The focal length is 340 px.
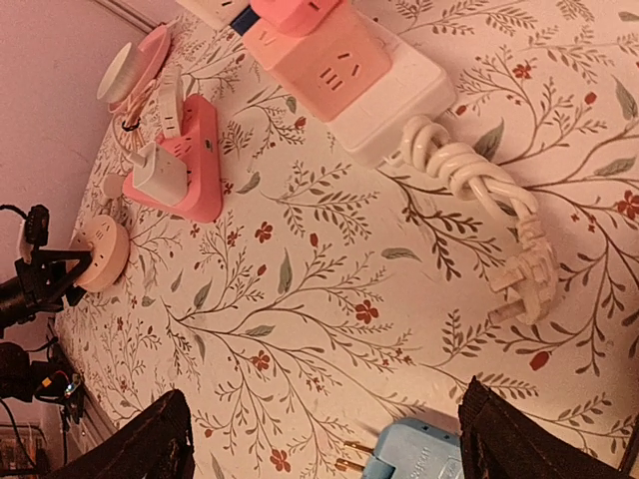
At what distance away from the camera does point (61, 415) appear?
452mm

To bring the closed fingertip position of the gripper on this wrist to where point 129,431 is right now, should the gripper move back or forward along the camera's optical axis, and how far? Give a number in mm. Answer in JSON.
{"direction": "back", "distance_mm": 28}

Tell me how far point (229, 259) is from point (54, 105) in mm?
639

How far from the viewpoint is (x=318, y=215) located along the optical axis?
0.233 meters

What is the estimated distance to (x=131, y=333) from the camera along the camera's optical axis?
340 millimetres

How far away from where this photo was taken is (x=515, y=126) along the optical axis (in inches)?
6.68

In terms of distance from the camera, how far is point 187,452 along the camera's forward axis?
0.088 metres

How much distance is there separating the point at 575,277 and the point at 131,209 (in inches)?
18.78

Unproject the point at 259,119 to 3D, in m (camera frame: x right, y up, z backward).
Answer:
(-0.058, 0.110, -0.298)

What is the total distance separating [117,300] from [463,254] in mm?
401

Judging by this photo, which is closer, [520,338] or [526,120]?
[520,338]

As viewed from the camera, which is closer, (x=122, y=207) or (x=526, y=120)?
(x=526, y=120)

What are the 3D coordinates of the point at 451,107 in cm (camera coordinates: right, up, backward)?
(8.3, 8.3, -19.6)

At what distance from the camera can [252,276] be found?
252mm

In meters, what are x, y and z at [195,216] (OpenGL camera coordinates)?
(-0.109, 0.019, -0.280)

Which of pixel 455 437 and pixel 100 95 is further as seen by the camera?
pixel 100 95

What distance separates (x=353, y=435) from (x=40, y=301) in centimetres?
37.3

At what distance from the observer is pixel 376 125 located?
0.186 metres

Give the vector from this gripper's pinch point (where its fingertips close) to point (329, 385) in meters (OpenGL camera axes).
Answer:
(0.004, -0.038, -0.102)

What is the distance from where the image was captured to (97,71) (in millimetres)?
599

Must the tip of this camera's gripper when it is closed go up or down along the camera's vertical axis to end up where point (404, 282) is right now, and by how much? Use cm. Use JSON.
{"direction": "up", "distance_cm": 2.7}

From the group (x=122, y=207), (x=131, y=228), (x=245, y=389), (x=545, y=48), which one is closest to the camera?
(x=545, y=48)

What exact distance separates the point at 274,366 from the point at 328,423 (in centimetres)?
5.6

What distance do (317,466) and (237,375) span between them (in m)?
0.091

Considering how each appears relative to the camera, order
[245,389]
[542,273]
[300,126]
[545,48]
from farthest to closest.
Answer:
1. [300,126]
2. [245,389]
3. [545,48]
4. [542,273]

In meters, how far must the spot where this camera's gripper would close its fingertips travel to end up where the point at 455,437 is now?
0.096

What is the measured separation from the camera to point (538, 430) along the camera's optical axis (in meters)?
0.060
